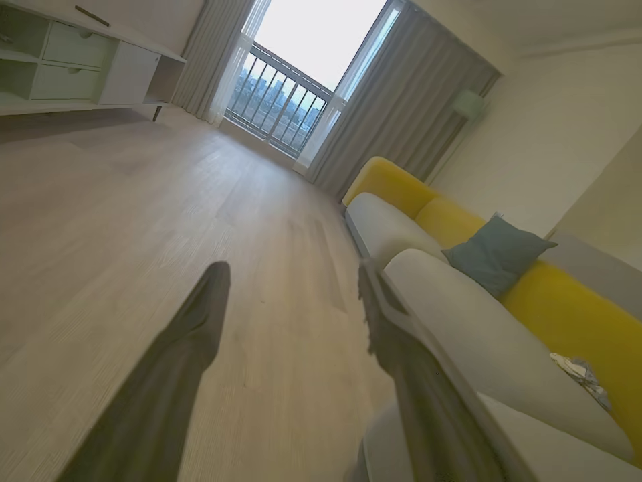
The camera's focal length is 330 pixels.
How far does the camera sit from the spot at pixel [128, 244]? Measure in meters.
About 1.030 m from the camera.
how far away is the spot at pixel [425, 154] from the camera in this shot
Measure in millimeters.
Estimated at 3856 mm.
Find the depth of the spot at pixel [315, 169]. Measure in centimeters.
The depth is 368.3 cm.
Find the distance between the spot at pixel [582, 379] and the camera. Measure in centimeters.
Close to 120.4 cm.
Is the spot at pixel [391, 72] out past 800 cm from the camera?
no
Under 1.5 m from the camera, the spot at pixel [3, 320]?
yes
